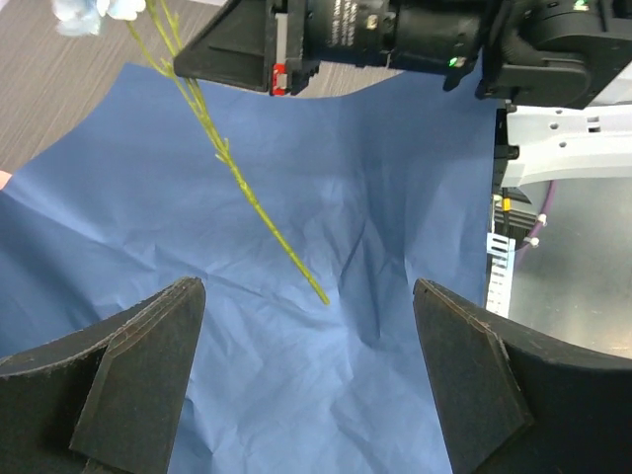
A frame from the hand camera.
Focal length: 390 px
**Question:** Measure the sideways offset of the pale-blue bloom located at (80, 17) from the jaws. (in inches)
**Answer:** 5.5 in to the left.

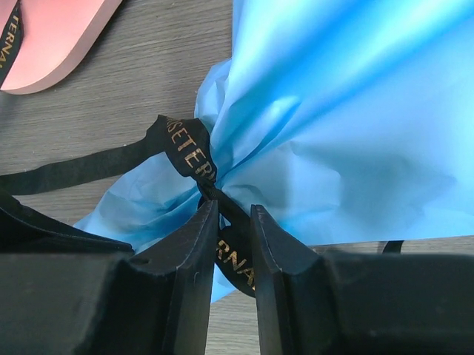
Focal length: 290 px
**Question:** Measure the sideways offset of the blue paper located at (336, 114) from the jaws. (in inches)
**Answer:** 1.9 in to the right.

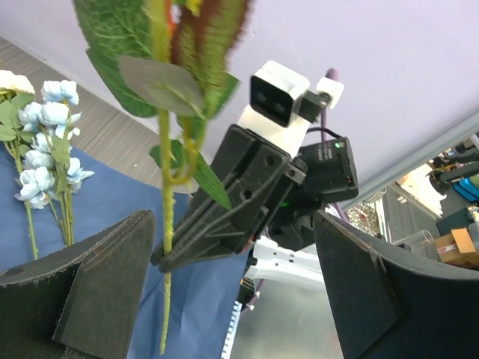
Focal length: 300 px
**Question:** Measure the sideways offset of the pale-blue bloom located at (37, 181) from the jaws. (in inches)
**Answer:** 12.2 in to the left.

